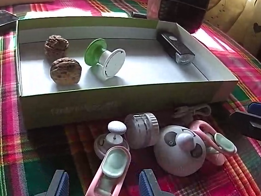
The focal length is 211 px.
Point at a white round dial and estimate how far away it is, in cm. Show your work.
Position in the image: (142, 129)
Endpoints: (140, 113), (144, 147)
Apparent size = sqrt((144 - 140)^2 + (147 - 113)^2) = 34 px
True size: about 2.6 cm
Depth = focal length * true size / apparent size = 211 * 2.6 / 34 = 16.1 cm
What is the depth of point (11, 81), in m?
0.197
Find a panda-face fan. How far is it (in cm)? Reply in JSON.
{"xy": [180, 151], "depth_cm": 15.2}
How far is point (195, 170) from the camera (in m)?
0.153
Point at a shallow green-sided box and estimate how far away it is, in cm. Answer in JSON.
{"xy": [124, 105], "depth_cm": 17.5}
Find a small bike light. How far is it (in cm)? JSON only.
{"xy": [175, 49], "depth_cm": 26.3}
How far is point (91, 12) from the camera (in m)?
0.360
